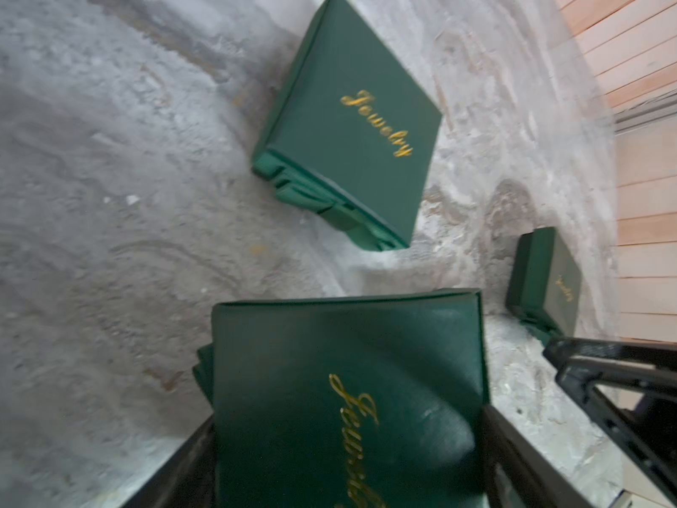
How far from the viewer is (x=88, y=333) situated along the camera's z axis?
0.10 m

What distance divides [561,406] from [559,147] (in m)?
0.32

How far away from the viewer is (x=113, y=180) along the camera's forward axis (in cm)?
11.1

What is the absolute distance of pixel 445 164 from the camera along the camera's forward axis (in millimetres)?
227

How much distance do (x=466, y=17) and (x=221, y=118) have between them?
0.26m

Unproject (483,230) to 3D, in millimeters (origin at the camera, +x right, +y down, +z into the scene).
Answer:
(134, -20, 254)

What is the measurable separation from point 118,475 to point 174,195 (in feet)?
0.33

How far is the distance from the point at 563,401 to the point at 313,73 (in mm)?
441

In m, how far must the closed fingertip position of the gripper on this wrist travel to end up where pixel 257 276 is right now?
0.07

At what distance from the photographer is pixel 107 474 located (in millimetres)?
105

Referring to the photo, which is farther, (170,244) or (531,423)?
(531,423)

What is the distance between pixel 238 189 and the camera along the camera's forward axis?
0.446 feet

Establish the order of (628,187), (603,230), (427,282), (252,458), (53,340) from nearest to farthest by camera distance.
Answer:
(252,458) < (53,340) < (427,282) < (603,230) < (628,187)

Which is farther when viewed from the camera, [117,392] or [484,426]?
[117,392]

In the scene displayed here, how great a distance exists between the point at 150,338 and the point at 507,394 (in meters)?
0.30

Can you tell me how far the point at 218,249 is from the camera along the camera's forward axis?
0.13 metres

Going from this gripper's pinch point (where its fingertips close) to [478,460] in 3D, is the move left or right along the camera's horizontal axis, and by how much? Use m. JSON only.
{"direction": "right", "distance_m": 0.032}

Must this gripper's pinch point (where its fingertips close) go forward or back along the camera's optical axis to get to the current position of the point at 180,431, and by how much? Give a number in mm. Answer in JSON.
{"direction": "forward", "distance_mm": 23}

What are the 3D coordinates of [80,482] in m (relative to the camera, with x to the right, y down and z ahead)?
(-0.087, 0.073, 0.101)

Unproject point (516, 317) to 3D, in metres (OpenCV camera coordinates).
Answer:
(0.180, 0.060, 0.275)

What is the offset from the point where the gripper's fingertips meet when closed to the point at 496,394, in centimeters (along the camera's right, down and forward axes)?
(14.0, 6.9, 15.6)

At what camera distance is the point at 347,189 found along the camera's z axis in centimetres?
12.4

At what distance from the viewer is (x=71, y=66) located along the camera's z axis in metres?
0.11

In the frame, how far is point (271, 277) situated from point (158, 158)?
6.5 centimetres

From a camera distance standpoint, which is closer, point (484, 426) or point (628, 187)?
point (484, 426)

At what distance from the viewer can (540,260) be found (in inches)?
10.40

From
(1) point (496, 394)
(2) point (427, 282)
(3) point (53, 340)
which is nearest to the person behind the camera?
(3) point (53, 340)
